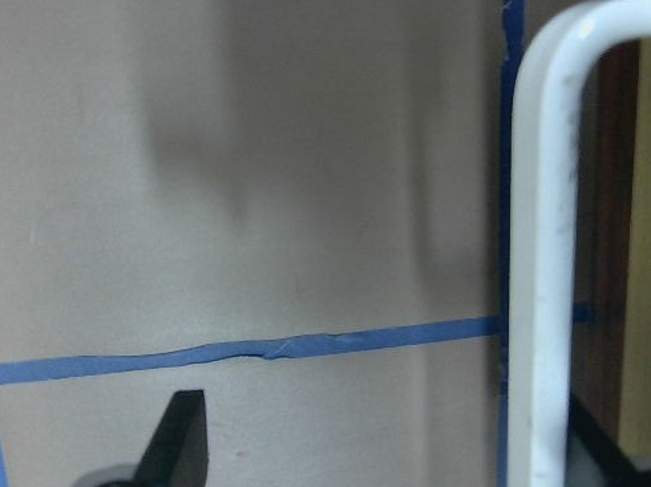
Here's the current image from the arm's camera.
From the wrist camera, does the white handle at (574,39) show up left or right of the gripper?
right
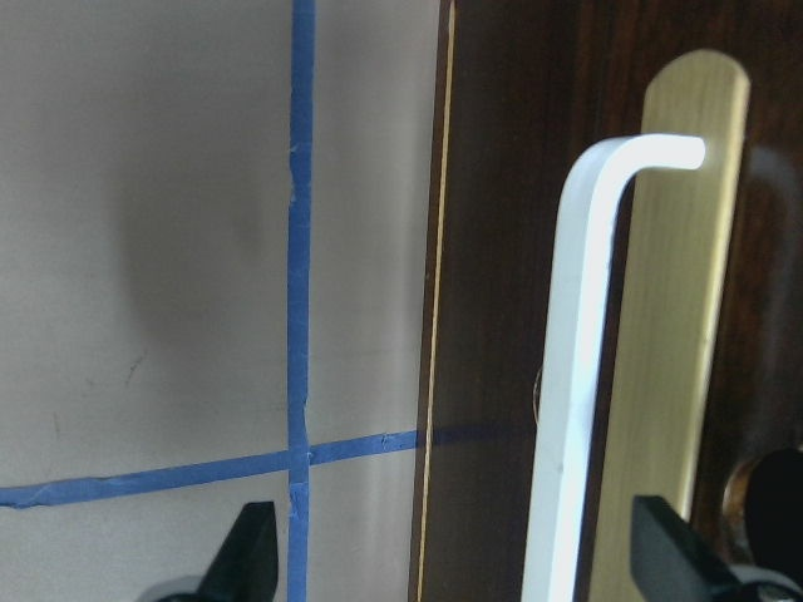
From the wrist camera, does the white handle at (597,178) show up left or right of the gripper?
right
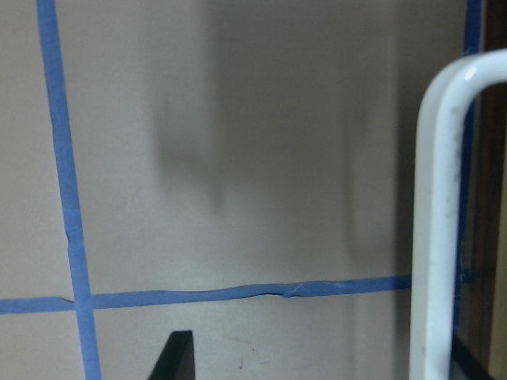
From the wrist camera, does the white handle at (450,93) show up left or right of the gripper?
right
